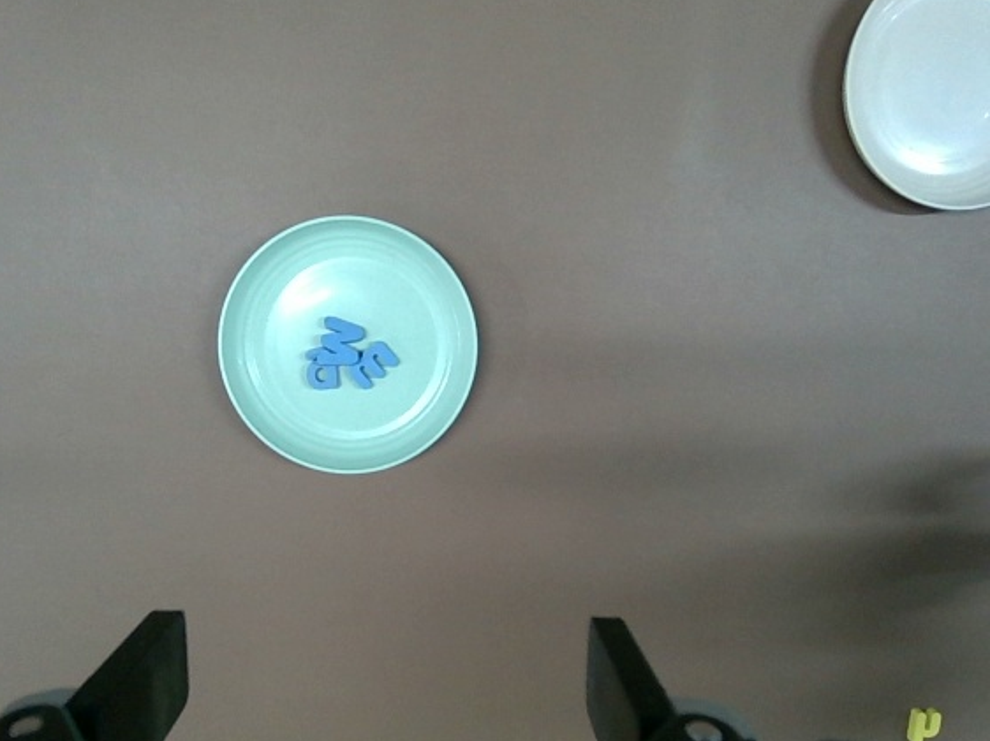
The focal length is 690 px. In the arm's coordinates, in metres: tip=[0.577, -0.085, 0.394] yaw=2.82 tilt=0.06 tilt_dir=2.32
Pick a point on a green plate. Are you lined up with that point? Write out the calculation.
Green plate: pixel (346, 402)
Going straight down, the gripper lands at: (395, 414)
Offset right in the picture ≈ -0.039 m
Offset up in the picture ≈ 0.010 m
Picture right, in the arm's axes = (cos(yaw), sin(yaw)) = (cos(2.82), sin(2.82)) = (-0.949, 0.316)
Picture up, in the arm's axes = (-sin(yaw), cos(yaw)) = (-0.316, -0.949)
Move = offset right × picture right + offset up × picture up = -0.039 × (-0.949, 0.316) + 0.010 × (-0.316, -0.949) = (0.034, -0.022) m
Target = tip + move = (0.577, -0.085) + (0.034, -0.022) = (0.611, -0.107) m
Length of the move = √(0.034² + (-0.022)²) = 0.040 m
Lined up (within 0.02 m)? 0.040 ≥ 0.02, so no
